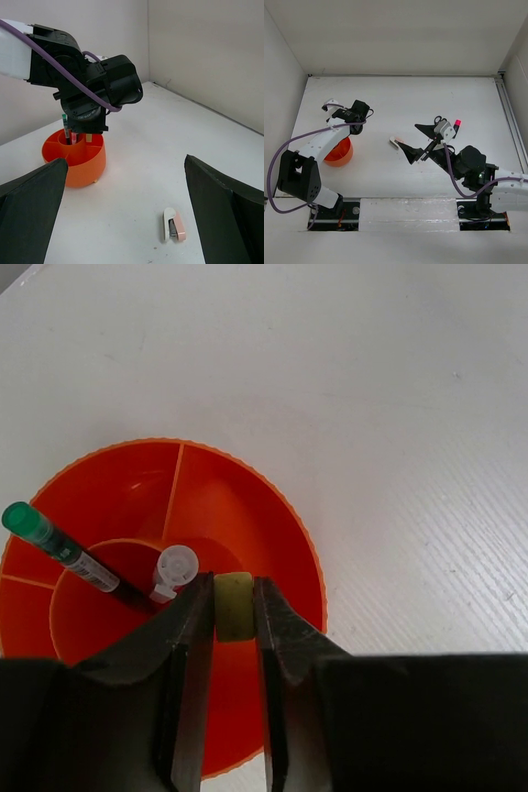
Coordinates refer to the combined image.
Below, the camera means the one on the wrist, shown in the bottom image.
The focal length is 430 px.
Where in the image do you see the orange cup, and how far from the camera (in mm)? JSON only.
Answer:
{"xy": [260, 501], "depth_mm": 189}

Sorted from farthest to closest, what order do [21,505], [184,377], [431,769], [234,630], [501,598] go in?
[184,377]
[501,598]
[234,630]
[21,505]
[431,769]

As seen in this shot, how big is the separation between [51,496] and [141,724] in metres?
0.161

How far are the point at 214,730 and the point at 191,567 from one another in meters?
0.090

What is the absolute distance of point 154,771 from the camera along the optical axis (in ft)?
0.230

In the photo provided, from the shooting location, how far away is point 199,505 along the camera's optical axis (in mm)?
191

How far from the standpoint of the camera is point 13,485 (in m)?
0.290

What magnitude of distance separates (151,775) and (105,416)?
0.846 feet

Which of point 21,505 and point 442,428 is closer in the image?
point 21,505

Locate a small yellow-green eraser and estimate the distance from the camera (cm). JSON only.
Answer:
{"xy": [233, 612], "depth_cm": 14.0}

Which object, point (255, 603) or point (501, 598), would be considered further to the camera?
point (501, 598)

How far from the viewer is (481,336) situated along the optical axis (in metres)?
0.255

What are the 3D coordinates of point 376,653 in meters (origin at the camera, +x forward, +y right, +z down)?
(0.258, 0.067, 0.075)

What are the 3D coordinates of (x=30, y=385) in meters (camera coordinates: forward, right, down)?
(0.291, -0.161, -0.098)

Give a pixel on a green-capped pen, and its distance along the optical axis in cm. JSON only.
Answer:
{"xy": [31, 519], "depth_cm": 11.7}

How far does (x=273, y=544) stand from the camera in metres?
0.200

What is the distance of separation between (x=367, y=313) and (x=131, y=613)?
0.221 metres

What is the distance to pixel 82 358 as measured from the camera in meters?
0.286

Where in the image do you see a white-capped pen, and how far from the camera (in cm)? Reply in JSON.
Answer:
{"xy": [177, 565], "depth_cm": 14.3}

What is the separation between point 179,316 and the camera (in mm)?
278

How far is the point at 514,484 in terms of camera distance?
9.88 inches
